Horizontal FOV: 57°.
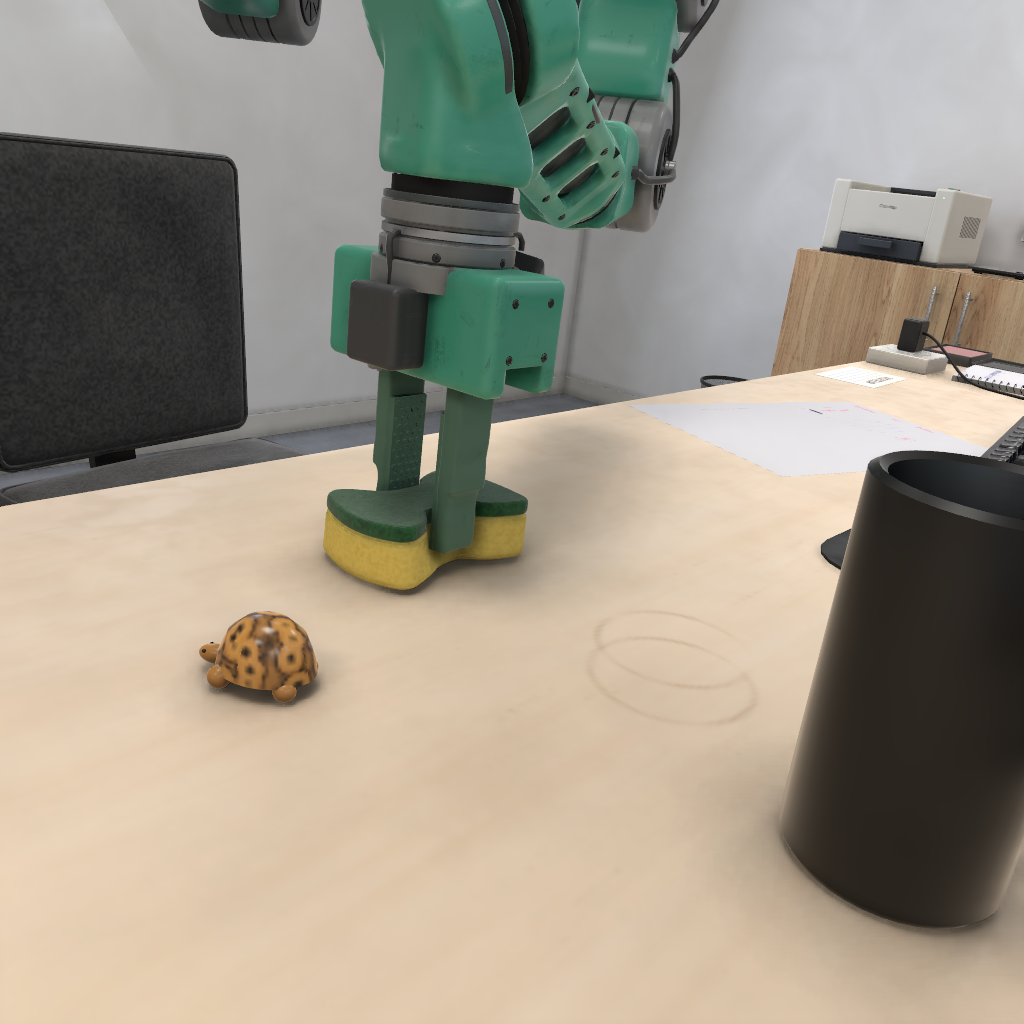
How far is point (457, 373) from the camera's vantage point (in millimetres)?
413

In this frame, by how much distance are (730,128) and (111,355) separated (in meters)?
2.867

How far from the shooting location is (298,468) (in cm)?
59.8

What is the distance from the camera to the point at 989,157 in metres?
2.960

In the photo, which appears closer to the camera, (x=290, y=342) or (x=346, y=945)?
(x=346, y=945)

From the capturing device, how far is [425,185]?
0.403 meters

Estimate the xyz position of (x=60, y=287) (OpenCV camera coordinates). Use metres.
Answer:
(-0.601, -0.299, 1.243)

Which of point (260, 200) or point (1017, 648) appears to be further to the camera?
point (260, 200)

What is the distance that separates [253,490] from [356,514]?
0.133m

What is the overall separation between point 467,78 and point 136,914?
1.045 feet

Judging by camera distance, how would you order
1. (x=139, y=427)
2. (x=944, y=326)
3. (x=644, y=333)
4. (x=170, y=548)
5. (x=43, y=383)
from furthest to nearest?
(x=644, y=333) → (x=944, y=326) → (x=139, y=427) → (x=43, y=383) → (x=170, y=548)

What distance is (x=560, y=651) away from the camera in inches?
16.06

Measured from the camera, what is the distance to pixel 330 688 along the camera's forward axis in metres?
0.359

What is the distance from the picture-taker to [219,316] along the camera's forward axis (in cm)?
146.9

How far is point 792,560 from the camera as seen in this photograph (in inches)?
21.45

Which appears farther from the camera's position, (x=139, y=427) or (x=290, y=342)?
(x=290, y=342)

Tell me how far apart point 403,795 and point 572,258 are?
3933 millimetres

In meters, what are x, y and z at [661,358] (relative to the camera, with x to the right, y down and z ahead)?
(0.625, -0.641, 3.900)

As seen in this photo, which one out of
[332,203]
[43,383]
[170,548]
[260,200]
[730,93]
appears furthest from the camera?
[730,93]

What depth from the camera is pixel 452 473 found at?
445mm

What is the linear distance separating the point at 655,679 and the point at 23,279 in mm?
1125

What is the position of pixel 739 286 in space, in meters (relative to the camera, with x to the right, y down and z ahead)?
(0.879, -0.871, 3.607)

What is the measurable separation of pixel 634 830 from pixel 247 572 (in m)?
0.233
